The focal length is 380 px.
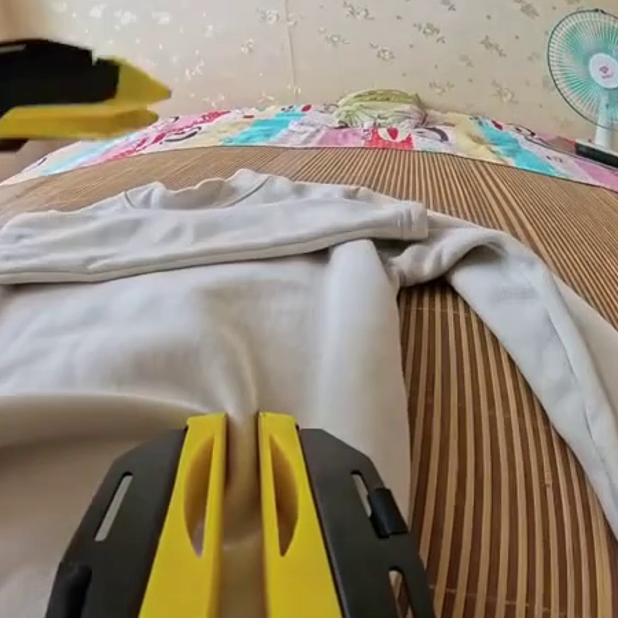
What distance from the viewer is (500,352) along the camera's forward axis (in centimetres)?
24.8

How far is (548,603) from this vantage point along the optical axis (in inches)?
4.34

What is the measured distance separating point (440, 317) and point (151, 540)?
0.827 ft

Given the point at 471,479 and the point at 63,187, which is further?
the point at 63,187

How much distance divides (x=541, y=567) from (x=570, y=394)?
3.91 inches

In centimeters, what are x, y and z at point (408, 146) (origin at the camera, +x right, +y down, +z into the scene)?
(23.4, -38.3, 88.4)

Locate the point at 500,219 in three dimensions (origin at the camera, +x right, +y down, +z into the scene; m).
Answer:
(0.244, -0.126, 0.480)

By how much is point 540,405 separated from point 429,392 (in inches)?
2.77

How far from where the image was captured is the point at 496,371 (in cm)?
23.1

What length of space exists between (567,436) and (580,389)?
0.03m

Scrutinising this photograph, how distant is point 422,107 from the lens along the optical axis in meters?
1.26

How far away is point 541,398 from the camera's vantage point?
0.661ft

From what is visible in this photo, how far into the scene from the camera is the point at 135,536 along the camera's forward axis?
0.06 meters

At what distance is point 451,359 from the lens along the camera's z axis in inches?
9.39

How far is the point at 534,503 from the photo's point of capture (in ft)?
0.50

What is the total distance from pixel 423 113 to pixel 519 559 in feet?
4.37

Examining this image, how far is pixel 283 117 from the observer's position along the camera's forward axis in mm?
1314

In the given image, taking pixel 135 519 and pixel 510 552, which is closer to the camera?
pixel 135 519

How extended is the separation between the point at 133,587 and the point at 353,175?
2.119 feet

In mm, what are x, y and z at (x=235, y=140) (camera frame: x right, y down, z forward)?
(-174, -452, 997)

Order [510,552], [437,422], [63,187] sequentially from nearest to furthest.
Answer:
[510,552], [437,422], [63,187]

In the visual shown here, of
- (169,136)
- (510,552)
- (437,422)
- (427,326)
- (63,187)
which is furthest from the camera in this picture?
(169,136)

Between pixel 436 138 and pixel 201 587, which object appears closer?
pixel 201 587
